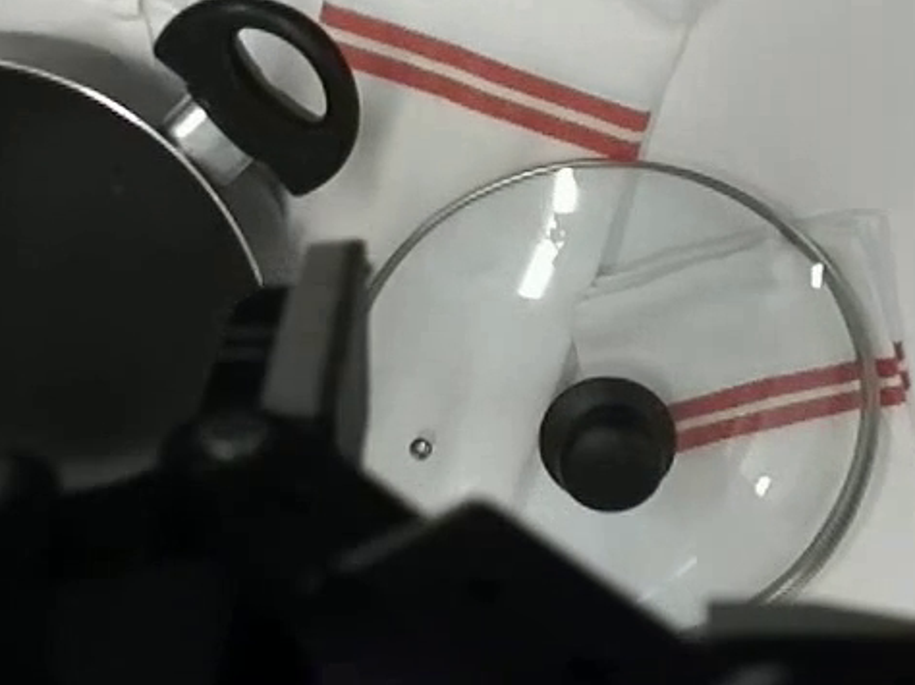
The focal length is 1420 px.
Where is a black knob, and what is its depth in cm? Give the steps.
Pixel: (605, 423)
Edge pixels: (561, 393), (655, 487)
Span in the image = sqrt((655 - 561)^2 + (487 - 393)^2) = 133 px
Real span: about 6.0 cm
Depth = focal length * real span / span in the image = 1420 * 6.0 / 133 = 64.1 cm
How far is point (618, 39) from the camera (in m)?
0.627
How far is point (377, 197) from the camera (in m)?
0.644
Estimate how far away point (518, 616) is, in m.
0.088
